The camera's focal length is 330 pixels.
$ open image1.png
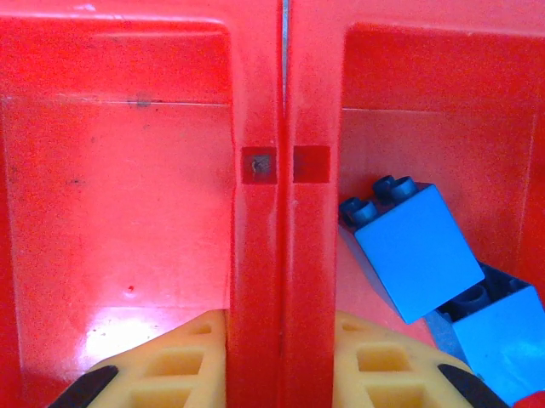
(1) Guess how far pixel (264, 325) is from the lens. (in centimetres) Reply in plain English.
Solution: That's 6 centimetres.
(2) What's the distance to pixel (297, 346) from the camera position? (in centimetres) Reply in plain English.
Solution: 6 centimetres.
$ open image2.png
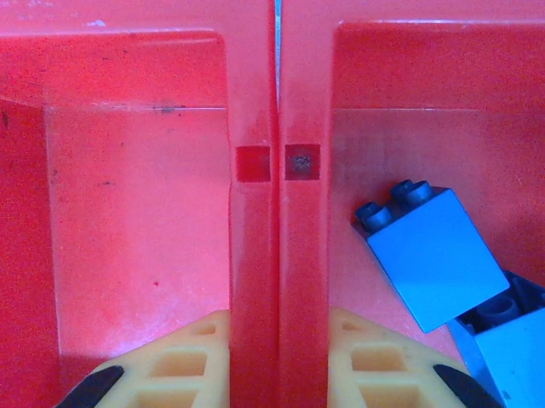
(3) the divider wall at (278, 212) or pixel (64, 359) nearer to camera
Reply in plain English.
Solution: The divider wall at (278, 212) is nearer the lens.
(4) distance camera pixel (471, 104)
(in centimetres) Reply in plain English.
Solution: That's 13 centimetres.
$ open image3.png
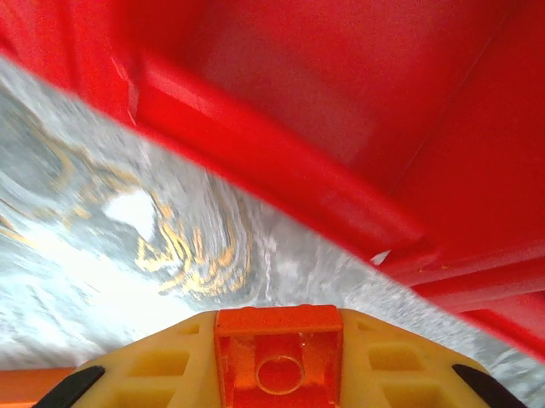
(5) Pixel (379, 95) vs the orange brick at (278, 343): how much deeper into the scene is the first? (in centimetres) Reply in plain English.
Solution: Just about 5 centimetres.
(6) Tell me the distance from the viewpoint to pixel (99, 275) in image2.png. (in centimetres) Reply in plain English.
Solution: Approximately 15 centimetres.
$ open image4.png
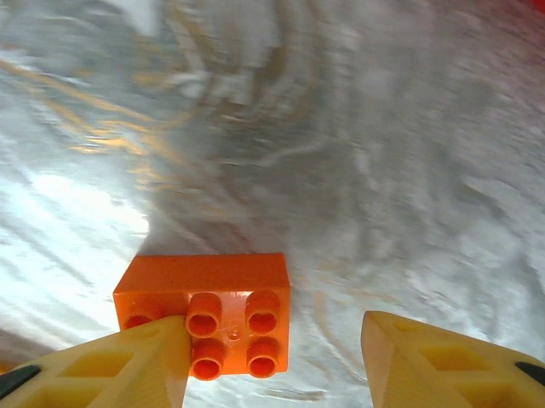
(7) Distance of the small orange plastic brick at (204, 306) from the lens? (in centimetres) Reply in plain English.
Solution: The small orange plastic brick at (204, 306) sits about 9 centimetres away.
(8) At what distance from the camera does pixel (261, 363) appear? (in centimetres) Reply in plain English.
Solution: Depth: 10 centimetres.
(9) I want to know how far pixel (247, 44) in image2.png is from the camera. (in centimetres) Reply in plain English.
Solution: Pixel (247, 44) in image2.png sits about 6 centimetres away.
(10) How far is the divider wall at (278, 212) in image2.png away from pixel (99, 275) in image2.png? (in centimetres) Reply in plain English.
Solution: roughly 12 centimetres
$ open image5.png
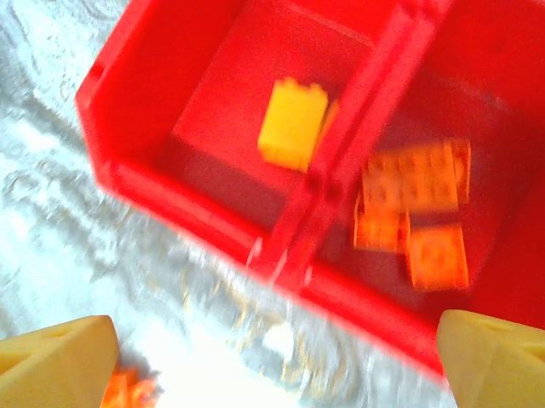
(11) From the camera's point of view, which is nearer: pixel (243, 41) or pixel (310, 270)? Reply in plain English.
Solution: Pretty sure it's pixel (310, 270).
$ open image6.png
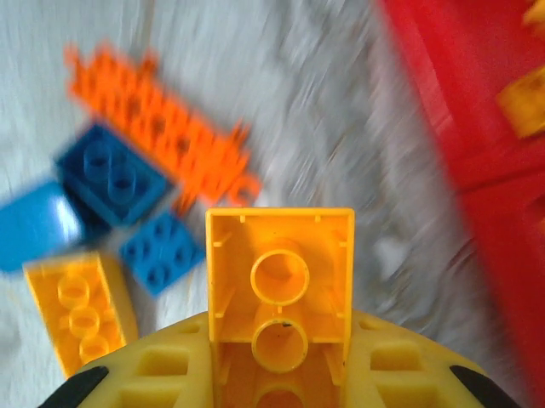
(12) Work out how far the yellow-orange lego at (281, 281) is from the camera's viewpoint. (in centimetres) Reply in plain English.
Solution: Looks like 8 centimetres.
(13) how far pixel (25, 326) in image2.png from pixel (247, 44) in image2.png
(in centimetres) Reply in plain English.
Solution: Around 15 centimetres, point to point.
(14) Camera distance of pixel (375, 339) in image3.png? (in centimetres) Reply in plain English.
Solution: It's about 7 centimetres away.
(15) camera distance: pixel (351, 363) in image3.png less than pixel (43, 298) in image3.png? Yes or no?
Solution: Yes
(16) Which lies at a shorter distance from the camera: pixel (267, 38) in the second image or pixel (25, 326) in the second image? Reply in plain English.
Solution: pixel (267, 38) in the second image
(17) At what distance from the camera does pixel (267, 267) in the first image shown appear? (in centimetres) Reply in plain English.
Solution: 6 centimetres, roughly.
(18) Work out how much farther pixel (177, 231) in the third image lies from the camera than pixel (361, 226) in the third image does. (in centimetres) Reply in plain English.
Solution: Pixel (177, 231) in the third image is 4 centimetres farther back.
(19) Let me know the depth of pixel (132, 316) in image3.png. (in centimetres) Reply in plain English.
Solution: Approximately 14 centimetres.
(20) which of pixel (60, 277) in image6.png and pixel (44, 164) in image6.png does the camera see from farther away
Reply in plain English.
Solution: Pixel (44, 164) in image6.png, by depth.
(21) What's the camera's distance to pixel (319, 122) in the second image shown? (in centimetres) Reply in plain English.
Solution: Looks like 6 centimetres.
